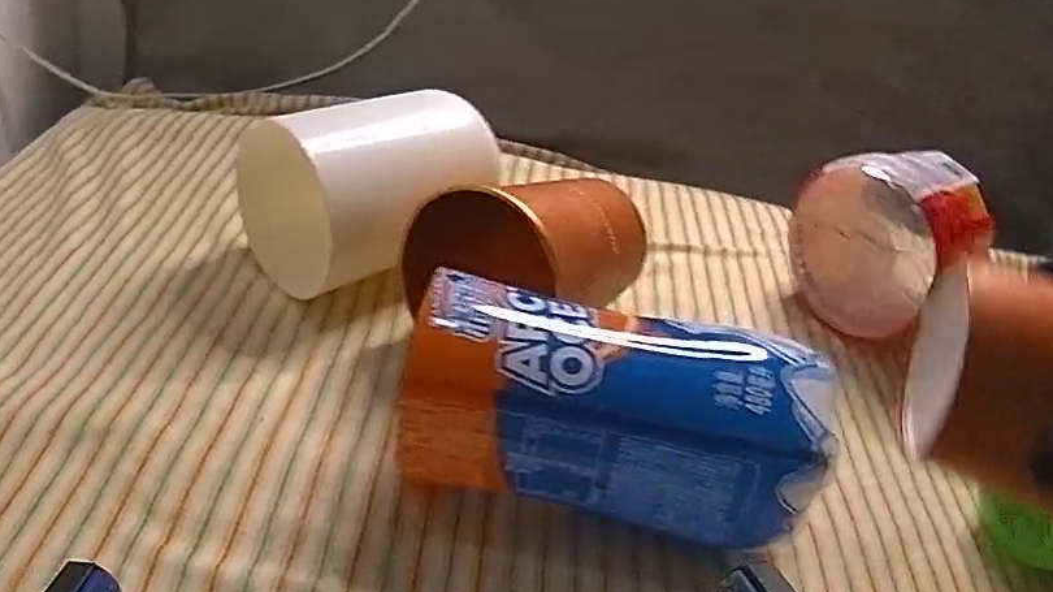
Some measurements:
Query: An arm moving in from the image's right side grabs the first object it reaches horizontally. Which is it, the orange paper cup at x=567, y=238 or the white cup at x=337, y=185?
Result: The orange paper cup
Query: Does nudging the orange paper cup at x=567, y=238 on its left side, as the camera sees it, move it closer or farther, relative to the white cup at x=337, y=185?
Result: Farther
